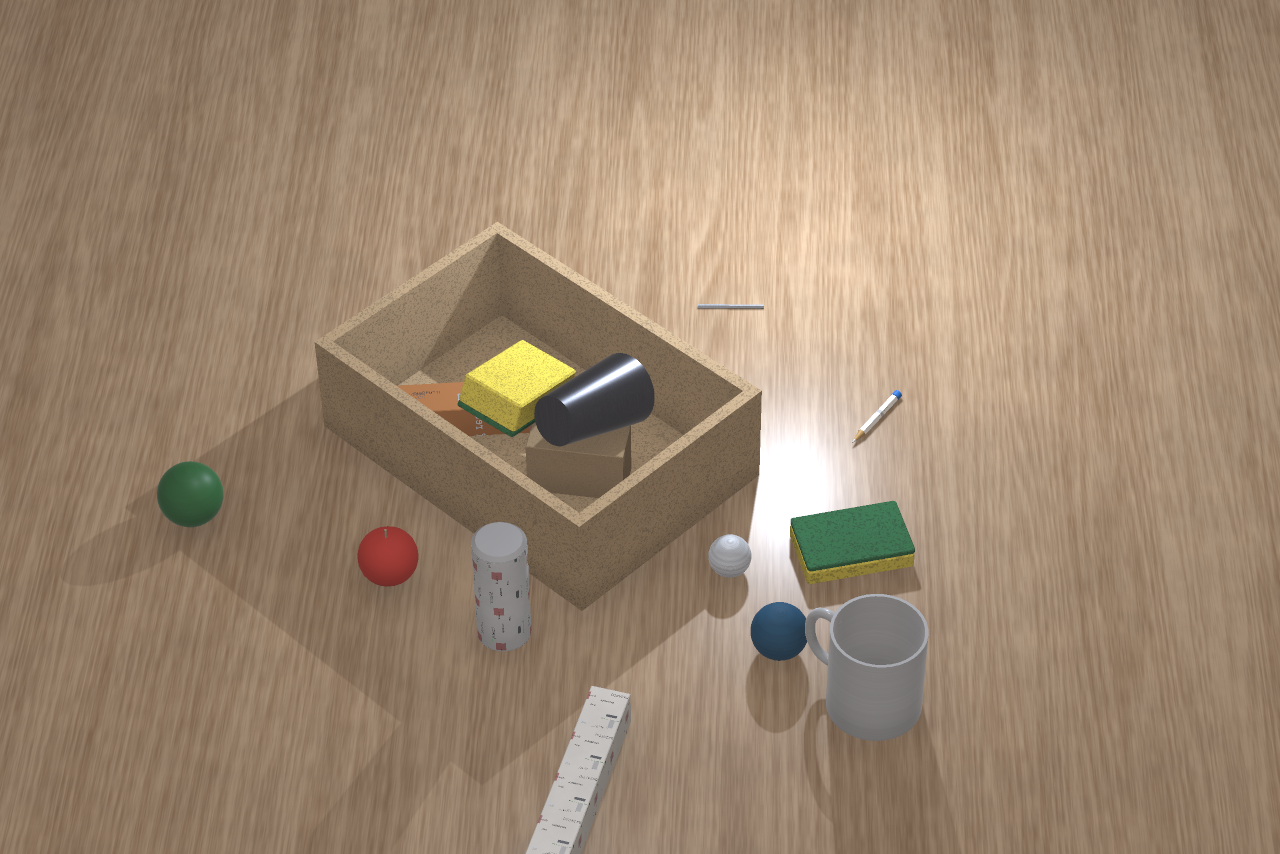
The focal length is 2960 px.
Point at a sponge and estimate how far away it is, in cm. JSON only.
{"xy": [852, 542], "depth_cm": 294.6}
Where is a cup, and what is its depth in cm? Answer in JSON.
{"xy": [596, 401], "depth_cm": 294.9}
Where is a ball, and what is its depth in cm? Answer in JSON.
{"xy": [729, 556], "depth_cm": 291.8}
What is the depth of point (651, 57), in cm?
355.7
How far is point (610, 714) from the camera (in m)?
2.769
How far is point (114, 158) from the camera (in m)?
3.427
